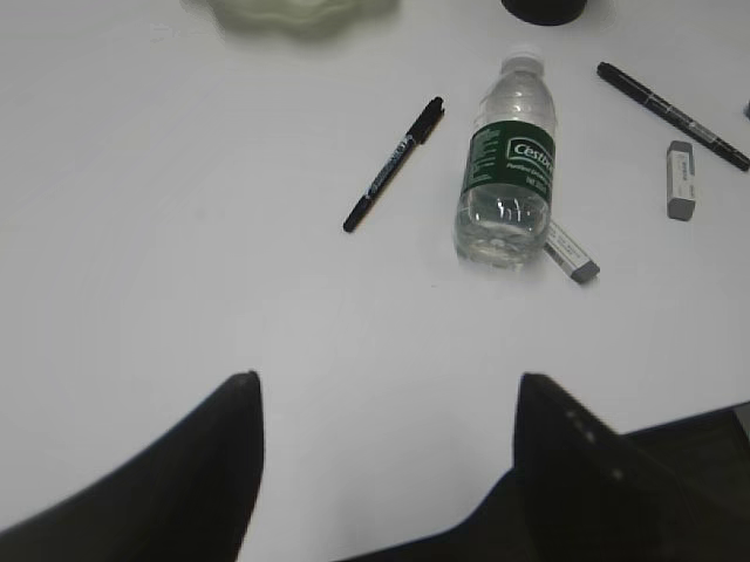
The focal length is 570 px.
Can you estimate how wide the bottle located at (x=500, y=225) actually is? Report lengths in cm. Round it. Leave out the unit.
6
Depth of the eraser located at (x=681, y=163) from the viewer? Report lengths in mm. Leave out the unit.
430
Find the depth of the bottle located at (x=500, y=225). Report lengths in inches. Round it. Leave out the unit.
14
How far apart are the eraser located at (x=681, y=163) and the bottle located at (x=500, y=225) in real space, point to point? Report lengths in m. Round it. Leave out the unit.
0.17
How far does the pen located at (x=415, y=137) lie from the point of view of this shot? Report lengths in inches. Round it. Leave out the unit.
17
